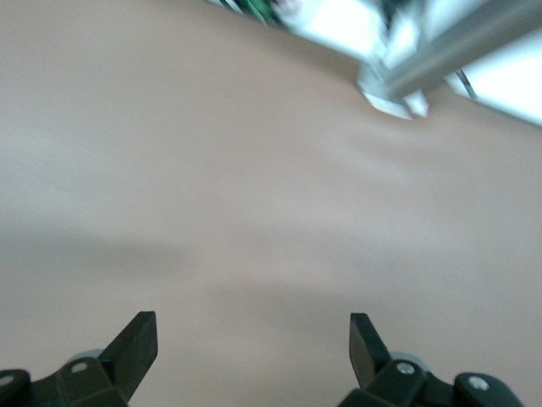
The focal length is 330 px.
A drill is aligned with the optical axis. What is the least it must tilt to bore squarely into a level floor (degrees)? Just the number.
12
